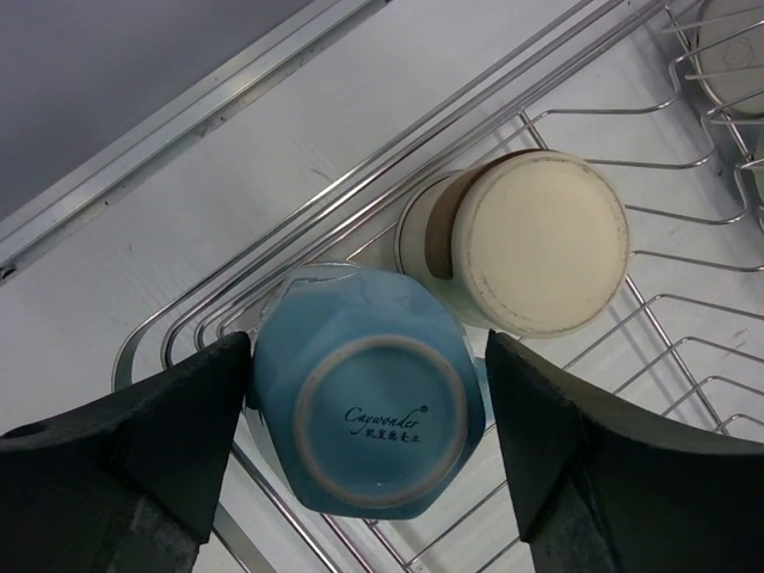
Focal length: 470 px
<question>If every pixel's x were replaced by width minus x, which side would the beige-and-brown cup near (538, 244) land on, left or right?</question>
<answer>Left.</answer>
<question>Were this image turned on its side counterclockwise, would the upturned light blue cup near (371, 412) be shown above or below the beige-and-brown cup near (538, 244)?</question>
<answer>Below.</answer>
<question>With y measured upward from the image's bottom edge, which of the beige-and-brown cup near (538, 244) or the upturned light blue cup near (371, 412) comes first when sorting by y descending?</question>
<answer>The beige-and-brown cup.</answer>
